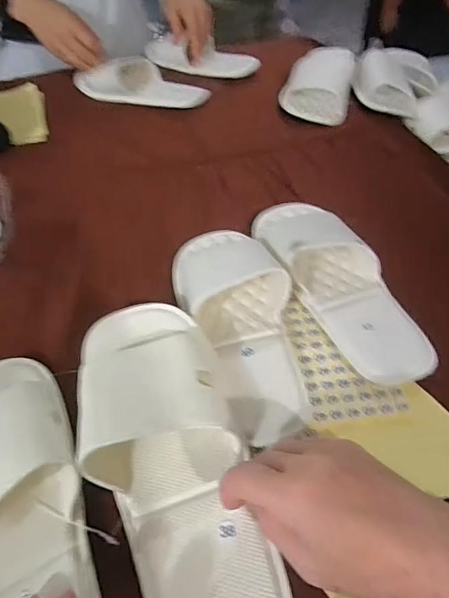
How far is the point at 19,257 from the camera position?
0.485 meters

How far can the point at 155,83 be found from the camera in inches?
27.97

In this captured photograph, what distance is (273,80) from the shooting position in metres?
0.740

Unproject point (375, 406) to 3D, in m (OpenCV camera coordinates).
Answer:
(0.127, 0.091, 0.361)

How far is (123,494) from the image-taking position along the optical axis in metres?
0.317

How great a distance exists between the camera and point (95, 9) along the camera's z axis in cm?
75.6

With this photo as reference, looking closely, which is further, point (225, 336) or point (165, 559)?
point (225, 336)

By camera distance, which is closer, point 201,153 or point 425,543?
point 425,543

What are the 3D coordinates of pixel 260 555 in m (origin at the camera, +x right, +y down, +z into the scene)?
(0.024, 0.172, 0.288)

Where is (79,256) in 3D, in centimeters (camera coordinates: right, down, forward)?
(-16.7, -4.9, 48.4)

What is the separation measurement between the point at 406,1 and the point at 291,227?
1282 mm

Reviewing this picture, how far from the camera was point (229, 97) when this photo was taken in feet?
2.320

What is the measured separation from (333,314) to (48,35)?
0.663m

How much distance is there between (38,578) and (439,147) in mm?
785

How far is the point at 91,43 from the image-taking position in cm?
71.3

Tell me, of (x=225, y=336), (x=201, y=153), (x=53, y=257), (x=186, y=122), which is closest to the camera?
(x=225, y=336)

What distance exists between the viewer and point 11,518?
1.001 ft

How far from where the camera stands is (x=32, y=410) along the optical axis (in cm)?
32.0

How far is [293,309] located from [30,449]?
0.862ft

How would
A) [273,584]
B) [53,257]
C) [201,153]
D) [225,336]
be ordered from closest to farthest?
1. [273,584]
2. [225,336]
3. [53,257]
4. [201,153]

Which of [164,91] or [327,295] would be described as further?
[164,91]

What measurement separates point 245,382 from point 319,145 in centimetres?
41.2

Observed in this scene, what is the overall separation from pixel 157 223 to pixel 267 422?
0.918ft
